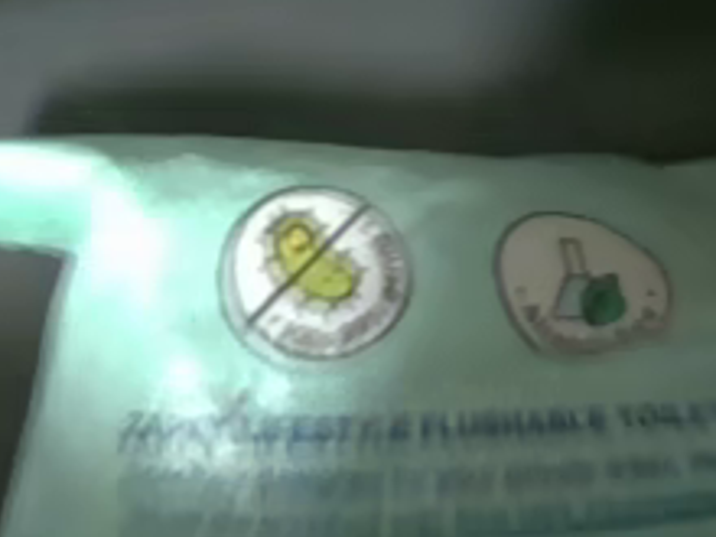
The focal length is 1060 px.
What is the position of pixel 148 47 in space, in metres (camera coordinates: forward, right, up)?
(0.097, -0.019, 0.020)

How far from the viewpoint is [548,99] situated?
0.10 m

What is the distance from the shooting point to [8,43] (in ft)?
0.31

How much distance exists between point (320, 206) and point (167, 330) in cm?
1.5

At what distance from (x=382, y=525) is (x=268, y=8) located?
1.89 inches

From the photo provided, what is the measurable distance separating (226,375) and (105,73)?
0.110ft

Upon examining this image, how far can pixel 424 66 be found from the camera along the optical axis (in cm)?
10.1

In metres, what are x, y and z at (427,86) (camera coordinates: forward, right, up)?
(0.101, 0.006, 0.017)

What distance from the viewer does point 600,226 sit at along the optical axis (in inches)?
3.49

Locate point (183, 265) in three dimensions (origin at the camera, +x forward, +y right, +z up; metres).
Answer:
(0.081, -0.014, 0.000)

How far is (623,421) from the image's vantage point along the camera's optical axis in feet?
0.28

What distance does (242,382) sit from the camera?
8.0 cm

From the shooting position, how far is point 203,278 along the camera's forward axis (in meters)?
0.08

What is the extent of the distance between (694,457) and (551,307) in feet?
0.06

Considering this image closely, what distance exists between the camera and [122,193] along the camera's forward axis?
81mm

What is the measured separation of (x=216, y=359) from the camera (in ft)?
0.26

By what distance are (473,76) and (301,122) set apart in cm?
1.7

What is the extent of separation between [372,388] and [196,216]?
0.062 feet
